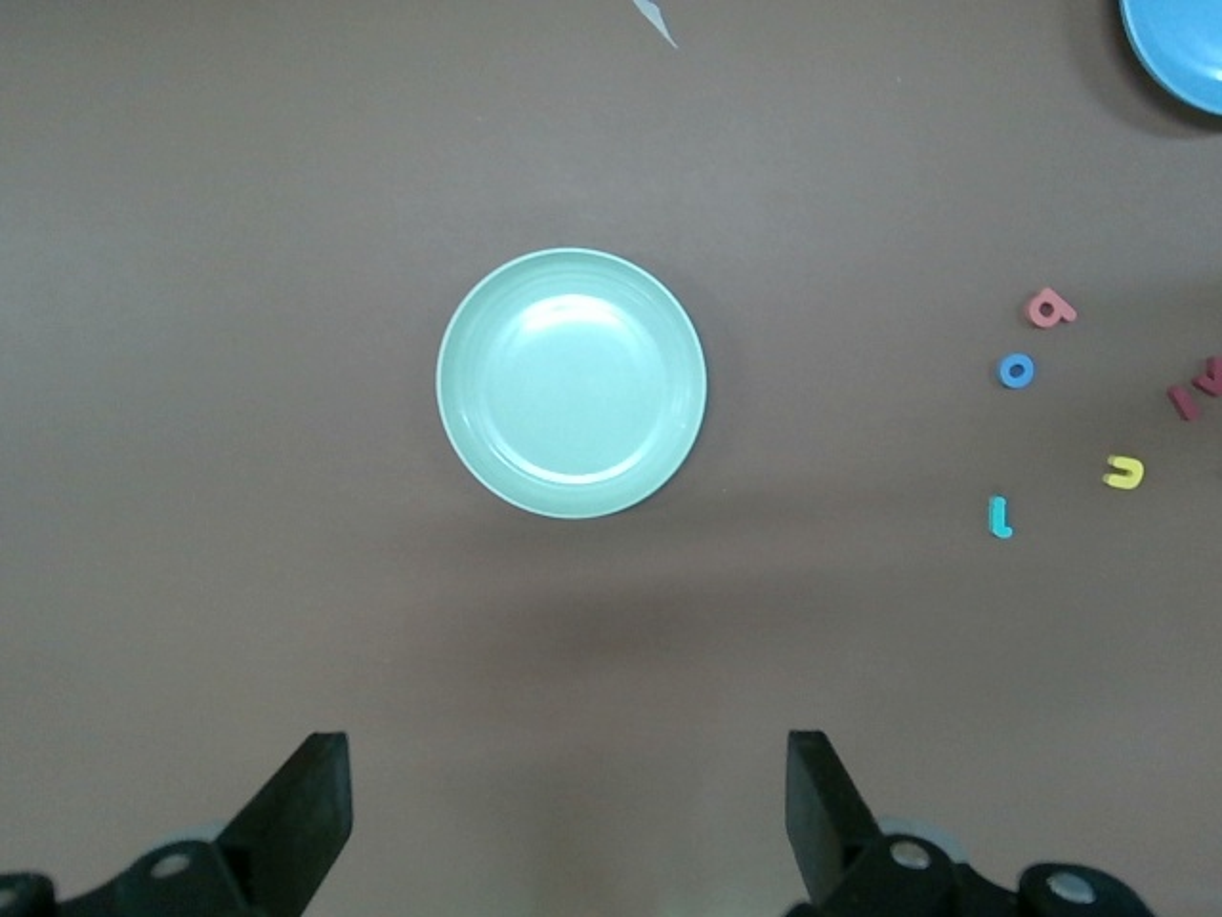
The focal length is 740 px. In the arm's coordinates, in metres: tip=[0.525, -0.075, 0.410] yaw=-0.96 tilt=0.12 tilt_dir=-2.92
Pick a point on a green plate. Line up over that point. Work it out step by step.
Green plate: at (573, 383)
Where the gripper would land: (628, 440)
Gap right in the picture: about -0.041 m
Gap up in the picture: about 0.043 m
Picture right, in the arm's axes = (cos(yaw), sin(yaw)) = (cos(-0.96), sin(-0.96)) = (0.574, -0.819)
Picture up, in the arm's axes = (-sin(yaw), cos(yaw)) = (0.819, 0.574)
Move = gap right * picture right + gap up * picture up = -0.041 * (0.574, -0.819) + 0.043 * (0.819, 0.574) = (0.012, 0.058) m
Target = tip + move = (0.525, -0.075) + (0.012, 0.058) = (0.537, -0.017) m
Distance to move = sqrt(0.012^2 + 0.058^2) = 0.059 m
Already lined up (within 0.02 m)? 0.059 >= 0.02, so no
